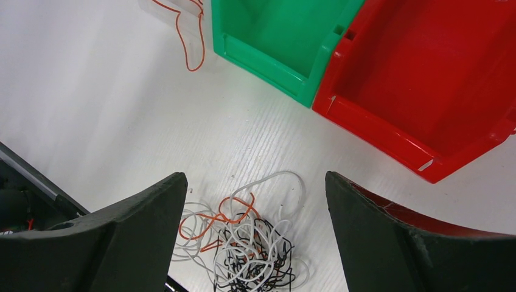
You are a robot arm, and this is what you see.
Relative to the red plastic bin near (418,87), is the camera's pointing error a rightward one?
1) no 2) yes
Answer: 1
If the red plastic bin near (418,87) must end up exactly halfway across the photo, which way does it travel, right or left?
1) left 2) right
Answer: 1
